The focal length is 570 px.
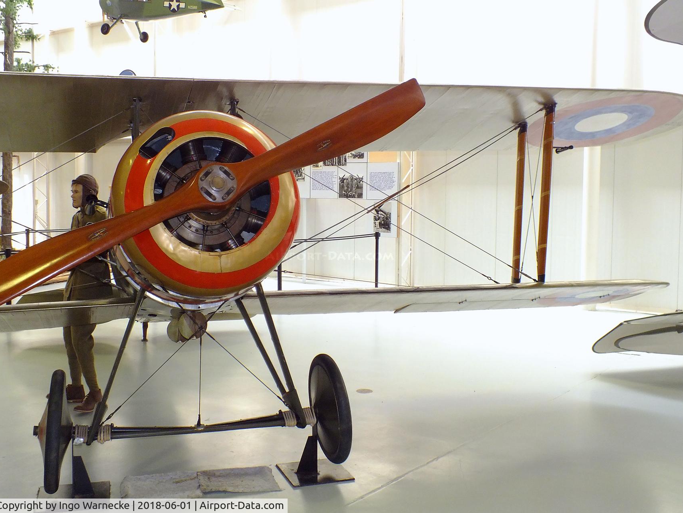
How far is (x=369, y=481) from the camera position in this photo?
2.94m

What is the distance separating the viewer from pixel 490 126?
4.30 metres

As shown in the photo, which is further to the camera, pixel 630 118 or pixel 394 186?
pixel 394 186

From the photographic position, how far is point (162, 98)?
10.5ft

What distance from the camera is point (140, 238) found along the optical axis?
88.2 inches

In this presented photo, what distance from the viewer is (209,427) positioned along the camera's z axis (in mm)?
2696

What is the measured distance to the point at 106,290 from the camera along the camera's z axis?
13.9ft

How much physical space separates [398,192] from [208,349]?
10.3 ft

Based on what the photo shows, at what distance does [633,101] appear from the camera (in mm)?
3818

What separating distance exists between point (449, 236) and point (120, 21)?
867 centimetres

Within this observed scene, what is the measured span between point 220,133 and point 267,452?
190 cm

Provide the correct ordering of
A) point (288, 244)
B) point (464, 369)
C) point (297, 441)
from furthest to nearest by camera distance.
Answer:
point (464, 369) → point (297, 441) → point (288, 244)

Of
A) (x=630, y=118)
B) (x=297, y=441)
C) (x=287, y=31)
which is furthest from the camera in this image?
(x=287, y=31)

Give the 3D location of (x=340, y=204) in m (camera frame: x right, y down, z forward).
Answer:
(-0.02, -1.05, 11.68)

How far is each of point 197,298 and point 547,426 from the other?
2.57 meters

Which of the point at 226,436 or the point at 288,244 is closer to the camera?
the point at 288,244

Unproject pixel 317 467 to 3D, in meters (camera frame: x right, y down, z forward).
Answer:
(-0.13, 1.12, 3.03)

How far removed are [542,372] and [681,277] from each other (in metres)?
4.50

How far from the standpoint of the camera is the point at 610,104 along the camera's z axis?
12.7 feet

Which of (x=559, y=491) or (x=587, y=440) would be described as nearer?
(x=559, y=491)

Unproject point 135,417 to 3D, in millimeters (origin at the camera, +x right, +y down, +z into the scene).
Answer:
(-1425, 1113, 3941)

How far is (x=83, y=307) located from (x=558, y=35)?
333 inches

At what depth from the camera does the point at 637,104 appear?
12.7ft
